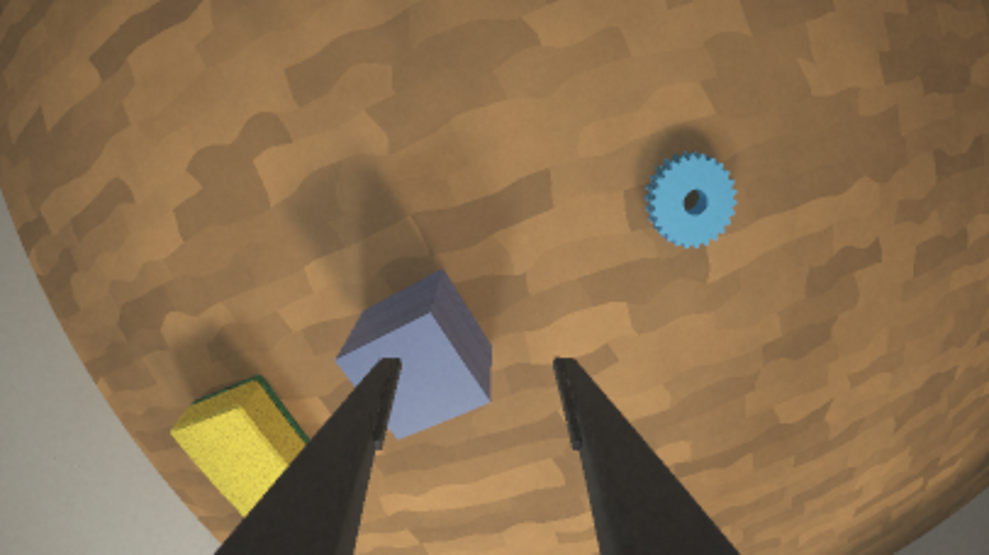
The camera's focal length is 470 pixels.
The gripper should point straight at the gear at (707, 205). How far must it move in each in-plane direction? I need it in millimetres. right by 109, up by 35
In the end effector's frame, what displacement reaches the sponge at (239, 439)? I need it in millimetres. left by 138, down by 97, forward by 56
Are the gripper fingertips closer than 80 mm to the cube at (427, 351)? yes
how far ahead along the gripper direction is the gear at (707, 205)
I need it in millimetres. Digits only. 74
